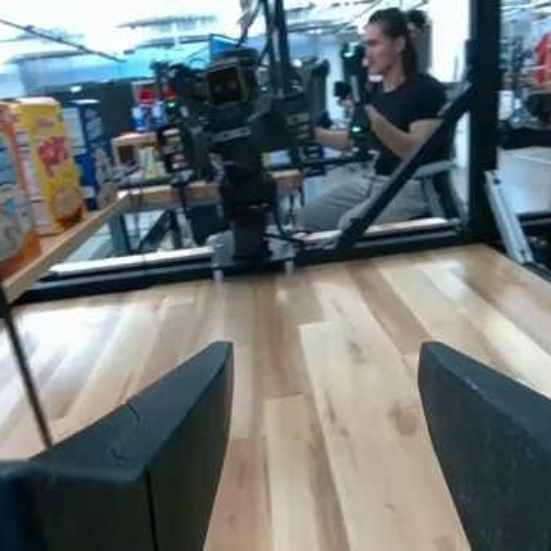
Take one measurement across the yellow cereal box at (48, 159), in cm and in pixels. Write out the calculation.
Physical size ~ 12.3 cm
Opposite edges: (34, 98), (64, 228)
Apparent size = sqrt((64 - 34)**2 + (228 - 98)**2) = 133 px
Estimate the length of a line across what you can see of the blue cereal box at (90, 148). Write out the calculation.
Physical size ~ 12.4 cm
Opposite edges: (78, 99), (105, 206)
Apparent size = sqrt((105 - 78)**2 + (206 - 99)**2) = 110 px
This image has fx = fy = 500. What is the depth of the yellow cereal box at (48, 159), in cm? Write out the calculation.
Depth = focal length * physical size / apparent size = 500 * 12.3 / 133 = 46.2 cm
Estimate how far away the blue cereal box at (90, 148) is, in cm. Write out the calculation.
Depth = focal length * physical size / apparent size = 500 * 12.4 / 110 = 56.4 cm
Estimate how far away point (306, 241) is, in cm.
79.3
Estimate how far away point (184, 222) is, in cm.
189.7
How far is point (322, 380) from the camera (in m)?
0.457
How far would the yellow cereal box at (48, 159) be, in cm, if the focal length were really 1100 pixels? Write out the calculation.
Depth = focal length * physical size / apparent size = 1100 * 12.3 / 133 = 101.7 cm
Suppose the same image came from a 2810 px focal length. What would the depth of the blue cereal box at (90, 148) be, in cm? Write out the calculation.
Depth = focal length * physical size / apparent size = 2810 * 12.4 / 110 = 316.8 cm
